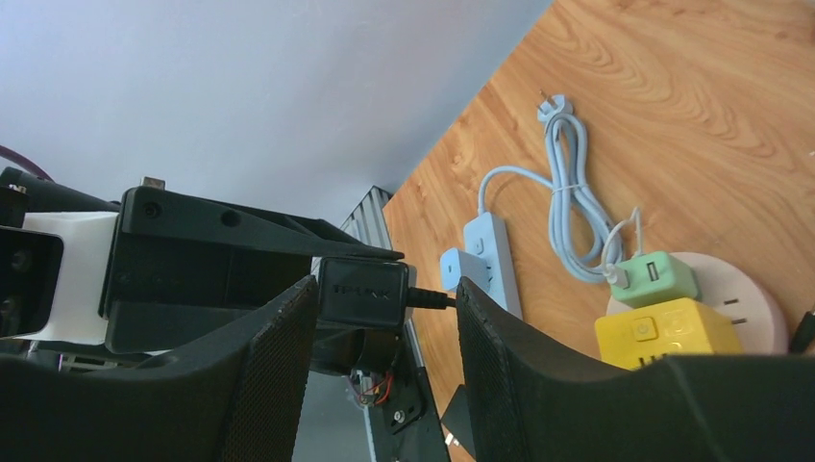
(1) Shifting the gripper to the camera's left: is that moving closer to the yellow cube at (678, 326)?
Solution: no
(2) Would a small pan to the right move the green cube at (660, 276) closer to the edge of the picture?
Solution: no
